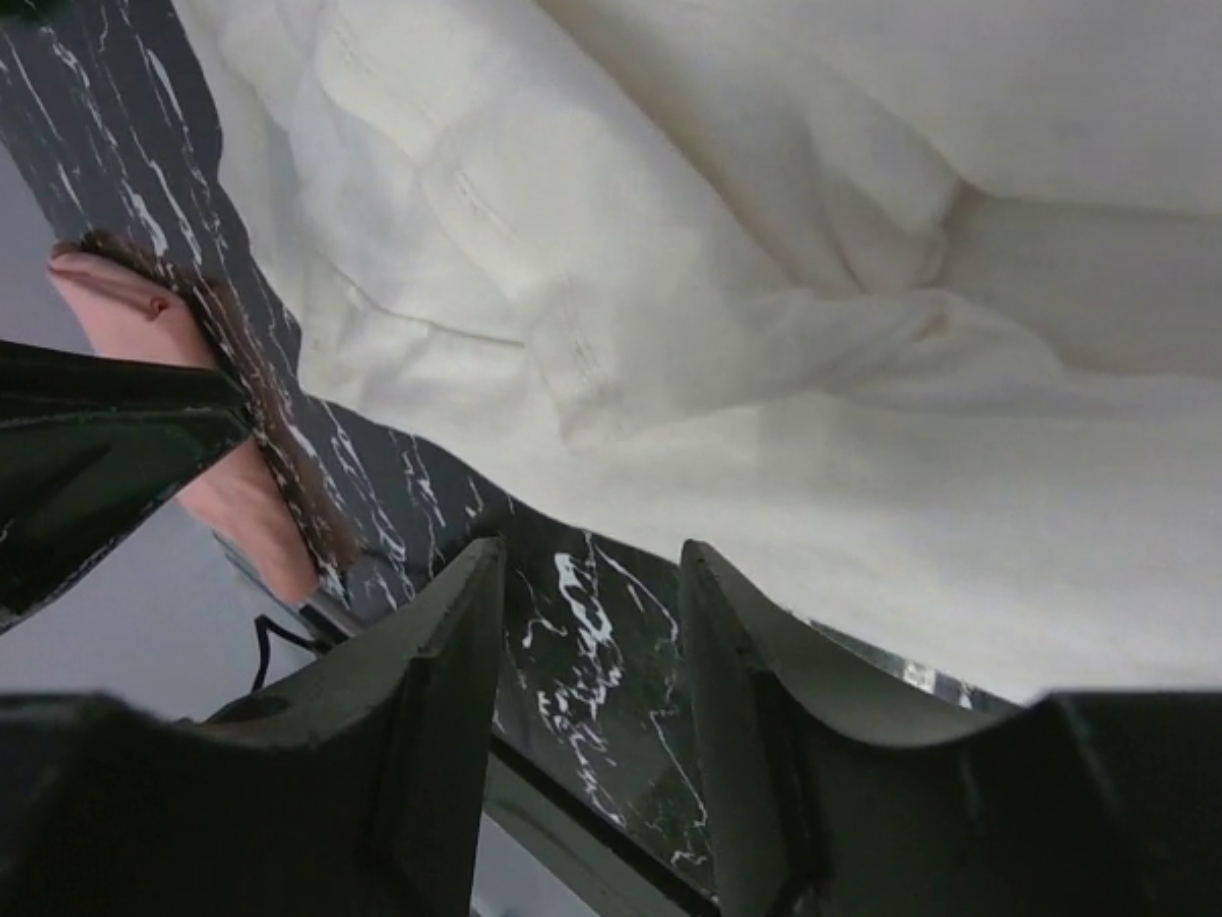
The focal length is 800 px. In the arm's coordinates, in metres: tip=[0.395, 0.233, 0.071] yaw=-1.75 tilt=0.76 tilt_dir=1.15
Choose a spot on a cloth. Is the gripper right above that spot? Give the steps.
Cloth: at (743, 253)
Going straight down, the gripper lands at: (718, 450)
Error right in the image ≈ 0.003 m
Error up in the image ≈ 0.049 m
Image right, in the arm's axes = (cos(yaw), sin(yaw)) = (cos(-1.75), sin(-1.75)) = (-0.178, -0.984)
Image up, in the arm's axes = (-sin(yaw), cos(yaw)) = (0.984, -0.178)
Move = error right × image right + error up × image up = 0.003 × (-0.178, -0.984) + 0.049 × (0.984, -0.178) = (0.048, -0.012) m
New position = tip + move = (0.395, 0.233) + (0.048, -0.012) = (0.443, 0.221) m
Distance to move = √(0.048² + (-0.012)²) = 0.049 m
Lined up (within 0.02 m)? 0.049 ≥ 0.02, so no
